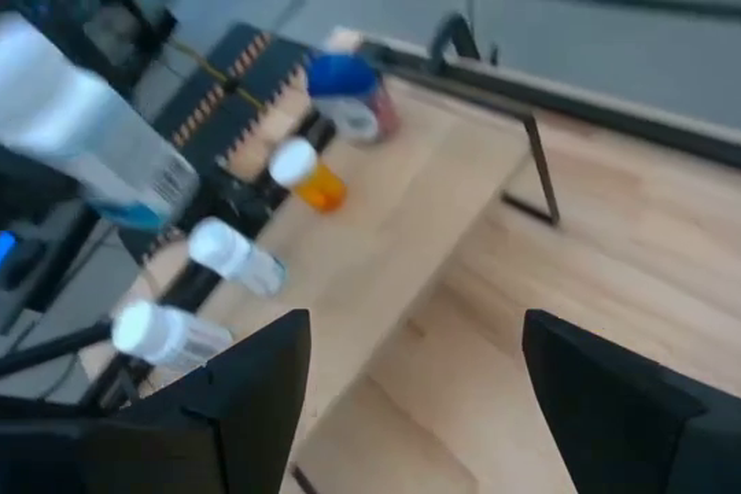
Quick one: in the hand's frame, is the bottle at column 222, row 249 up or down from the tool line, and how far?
Down by 7.4 centimeters
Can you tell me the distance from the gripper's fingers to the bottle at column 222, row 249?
Approximately 30.0 centimeters
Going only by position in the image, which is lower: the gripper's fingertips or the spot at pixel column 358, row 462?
The spot at pixel column 358, row 462
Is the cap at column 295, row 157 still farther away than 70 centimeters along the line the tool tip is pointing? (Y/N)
N
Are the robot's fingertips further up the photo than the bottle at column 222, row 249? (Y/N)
N
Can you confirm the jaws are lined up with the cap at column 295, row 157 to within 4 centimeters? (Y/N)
N
